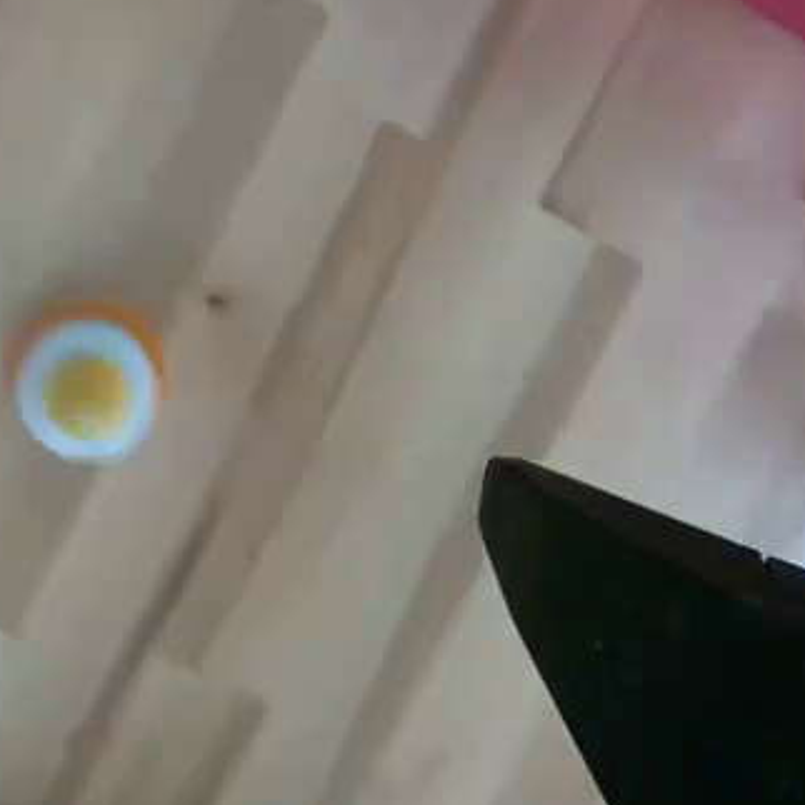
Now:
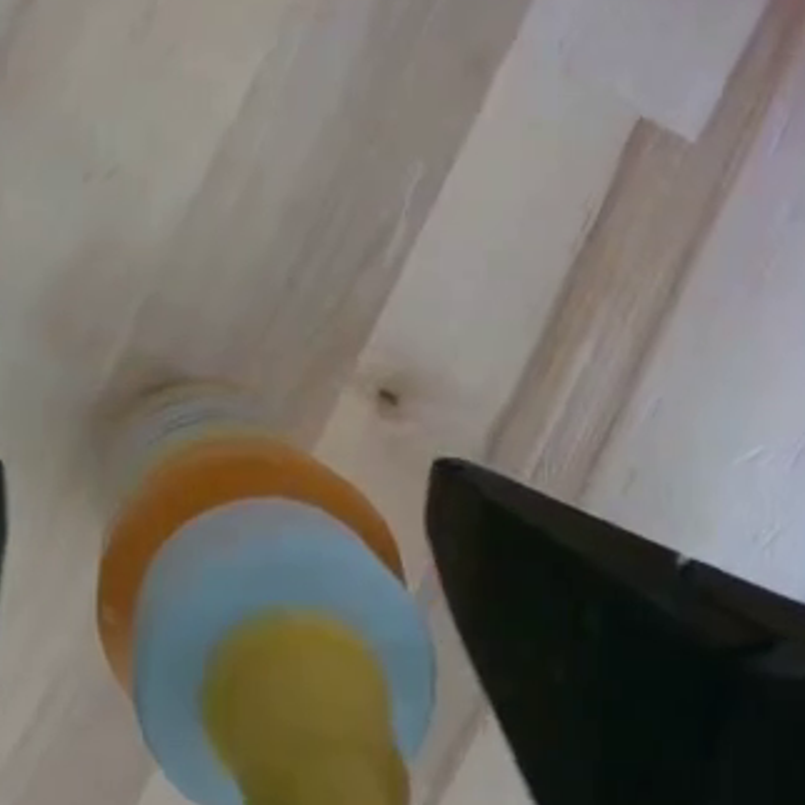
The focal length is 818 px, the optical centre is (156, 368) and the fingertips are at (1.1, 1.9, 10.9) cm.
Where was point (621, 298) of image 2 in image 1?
[371, 242]
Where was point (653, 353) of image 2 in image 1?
[393, 280]
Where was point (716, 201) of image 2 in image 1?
[435, 179]
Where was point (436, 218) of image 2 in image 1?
[250, 186]
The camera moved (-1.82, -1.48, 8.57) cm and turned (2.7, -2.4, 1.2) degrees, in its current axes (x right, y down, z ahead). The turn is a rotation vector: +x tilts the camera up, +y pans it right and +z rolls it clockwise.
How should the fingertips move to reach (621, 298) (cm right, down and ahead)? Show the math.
Match in image 1: (371, 242)
Lens distortion: small
Corrected for the turn = (371, 242) rotated by (-2.7, 2.4, -1.2) degrees = (404, 275)
Shift in x = 404 − 621 = -217 px
Pixels from centre = 404 − 156 = 248 px
Depth = (focal length × move right − pixels from centre × move ahead) / shift = (818 × (-1.82) − 248 × 8.57) / (-217) = (-1488.76 − 2125.36) / (-217) = -3614.12 / (-217) = 16.7 cm
Right of the camera = (x − centre x) × depth / focal length = (621 − 156) × 16.7 / 818 = 9.5 cm
Down from the camera = (y − centre y) × depth / focal length = (298 − 368) × 16.7 / 818 = -1.4 cm
Offset = (right, down, depth) − fingertips = (9.5, -1.4, 16.7) − (1.1, 1.9, 10.9) = (8.4, -3.3, 5.8) cm
Between the fingers? no
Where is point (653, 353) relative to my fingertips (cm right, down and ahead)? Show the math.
Match in image 1: (393, 280)
Lens distortion: small
Corrected for the turn = (393, 280) rotated by (-2.7, 2.4, -1.2) degrees = (428, 313)
Shift in x = 428 − 653 = -225 px
Pixels from centre = 428 − 156 = 272 px
Depth = (focal length × move right − pixels from centre × move ahead) / shift = (818 × (-1.82) − 272 × 8.57) / (-225) = (-1488.76 − 2331.04) / (-225) = -3819.8 / (-225) = 17.0 cm
Right of the camera ≈ 10.5 cm
Down from the camera ≈ -0.3 cm
Offset = (right, down, depth) − fingertips = (10.5, -0.3, 17.0) − (1.1, 1.9, 10.9) = (9.4, -2.2, 6.1) cm
Between the fingers? no
